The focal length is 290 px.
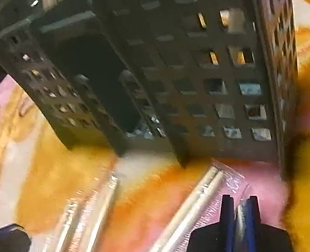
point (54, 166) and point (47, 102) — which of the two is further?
point (54, 166)

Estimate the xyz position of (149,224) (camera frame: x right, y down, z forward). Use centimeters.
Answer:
(-0.5, 5.3, 15.2)

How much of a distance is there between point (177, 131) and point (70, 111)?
0.270 feet

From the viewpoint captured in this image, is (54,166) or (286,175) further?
(54,166)

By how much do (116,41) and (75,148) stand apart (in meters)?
0.132

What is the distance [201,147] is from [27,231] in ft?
0.489

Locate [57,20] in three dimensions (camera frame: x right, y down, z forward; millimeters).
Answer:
(-56, -55, 142)

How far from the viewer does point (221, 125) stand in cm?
13.2

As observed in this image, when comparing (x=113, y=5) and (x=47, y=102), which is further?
(x=47, y=102)

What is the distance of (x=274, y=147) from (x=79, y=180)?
13.8 centimetres

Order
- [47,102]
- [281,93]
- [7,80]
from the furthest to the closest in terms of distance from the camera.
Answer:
1. [7,80]
2. [47,102]
3. [281,93]

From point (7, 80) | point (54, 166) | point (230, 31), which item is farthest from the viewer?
point (7, 80)

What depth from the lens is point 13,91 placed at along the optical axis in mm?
404

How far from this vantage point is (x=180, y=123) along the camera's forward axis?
14.6cm

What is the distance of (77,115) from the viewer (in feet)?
0.626

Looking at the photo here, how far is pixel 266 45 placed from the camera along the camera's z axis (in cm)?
8.8

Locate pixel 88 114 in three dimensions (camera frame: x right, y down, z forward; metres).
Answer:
(-0.043, -0.007, 0.181)

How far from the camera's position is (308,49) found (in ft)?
0.610

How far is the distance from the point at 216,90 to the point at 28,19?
0.106m

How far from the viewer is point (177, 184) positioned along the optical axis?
160mm

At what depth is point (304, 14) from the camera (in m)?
0.219

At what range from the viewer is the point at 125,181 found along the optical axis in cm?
18.0

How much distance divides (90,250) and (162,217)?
0.156 ft
